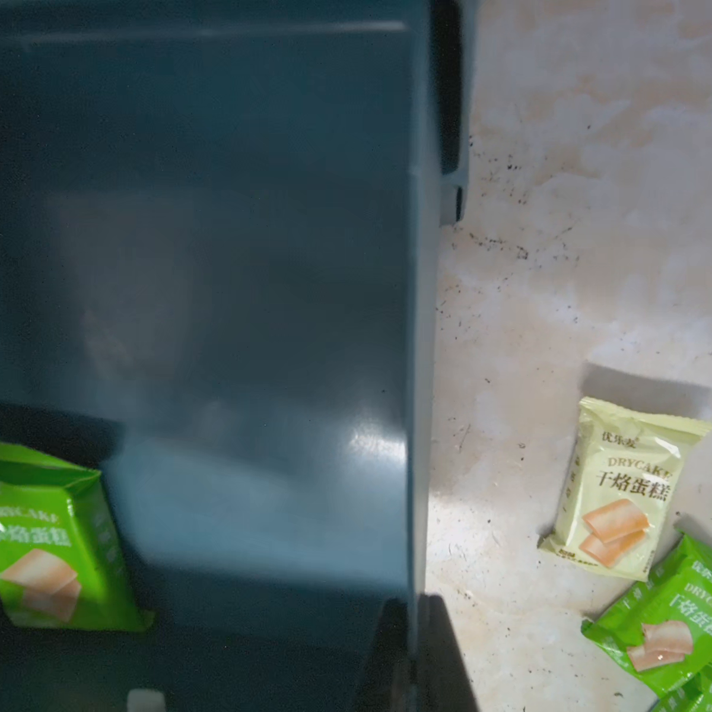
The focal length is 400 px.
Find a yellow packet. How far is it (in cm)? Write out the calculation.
Pixel: (632, 448)
Edge pixels: (600, 573), (646, 414)
Apparent size = sqrt((646 - 600)^2 + (573 - 414)^2) = 166 px
Real size ≈ 7.7 cm
Distance = focal length * real size / apparent size = 400 * 7.7 / 166 = 18.6 cm
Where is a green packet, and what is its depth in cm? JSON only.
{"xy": [35, 505], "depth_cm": 15.9}
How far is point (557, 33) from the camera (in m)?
0.162
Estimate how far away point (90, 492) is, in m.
0.166
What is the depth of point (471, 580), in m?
0.220
